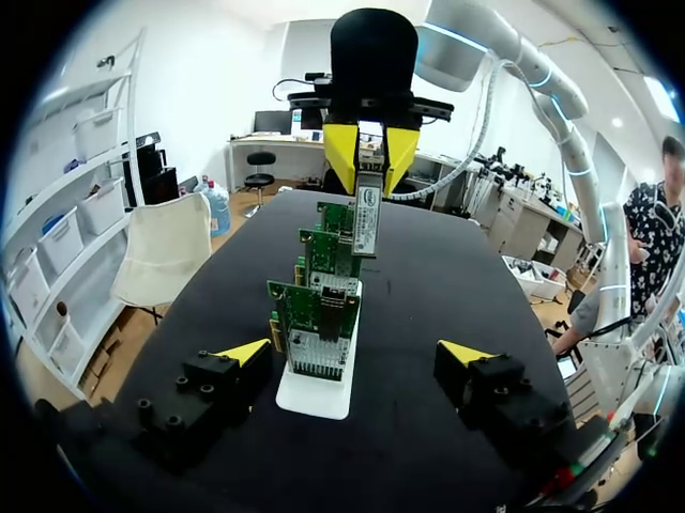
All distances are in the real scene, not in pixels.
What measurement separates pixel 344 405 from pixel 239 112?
318.0 centimetres

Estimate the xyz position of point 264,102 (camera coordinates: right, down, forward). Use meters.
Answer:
(-1.243, -2.256, 2.413)

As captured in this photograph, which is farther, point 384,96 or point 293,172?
point 293,172

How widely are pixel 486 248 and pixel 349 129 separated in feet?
1.918

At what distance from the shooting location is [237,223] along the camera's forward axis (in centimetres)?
194.7

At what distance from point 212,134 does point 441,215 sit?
8.343 ft

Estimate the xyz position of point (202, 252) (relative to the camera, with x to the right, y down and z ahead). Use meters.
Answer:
(-0.727, -0.043, 0.918)

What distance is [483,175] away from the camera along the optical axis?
2044 mm

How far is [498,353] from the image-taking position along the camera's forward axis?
11.21 inches

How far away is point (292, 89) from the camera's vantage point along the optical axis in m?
2.317

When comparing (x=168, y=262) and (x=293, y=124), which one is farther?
(x=293, y=124)

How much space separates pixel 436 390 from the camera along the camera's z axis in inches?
9.32

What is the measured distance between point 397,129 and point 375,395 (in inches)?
10.29

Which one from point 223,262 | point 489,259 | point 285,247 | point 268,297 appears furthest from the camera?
point 489,259

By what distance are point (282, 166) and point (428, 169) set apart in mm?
1989

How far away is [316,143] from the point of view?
7.155 feet

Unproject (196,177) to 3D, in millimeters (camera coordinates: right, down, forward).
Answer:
(-1653, -885, 1839)

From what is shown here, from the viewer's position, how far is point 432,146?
2.499 m

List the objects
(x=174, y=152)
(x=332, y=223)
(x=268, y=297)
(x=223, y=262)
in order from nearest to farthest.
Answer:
1. (x=332, y=223)
2. (x=268, y=297)
3. (x=223, y=262)
4. (x=174, y=152)

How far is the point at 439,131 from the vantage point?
7.857 ft

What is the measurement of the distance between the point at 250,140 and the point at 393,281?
8.584 ft

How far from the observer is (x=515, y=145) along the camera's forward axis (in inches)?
87.11

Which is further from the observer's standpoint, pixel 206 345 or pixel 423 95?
pixel 423 95
